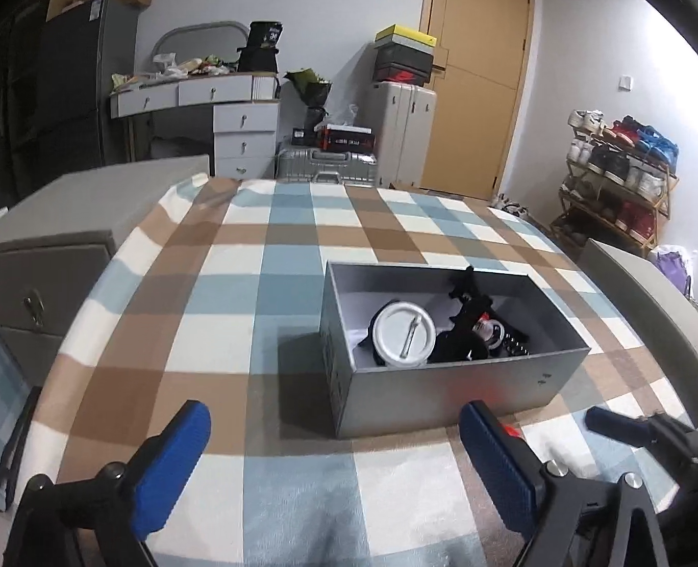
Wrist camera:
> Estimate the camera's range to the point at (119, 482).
About 5.1 cm from the camera.
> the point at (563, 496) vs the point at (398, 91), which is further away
Looks like the point at (398, 91).
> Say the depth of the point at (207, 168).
I'd say 55.0 cm.
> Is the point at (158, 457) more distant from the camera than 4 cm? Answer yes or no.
yes
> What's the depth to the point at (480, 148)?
It's 215.4 cm away.
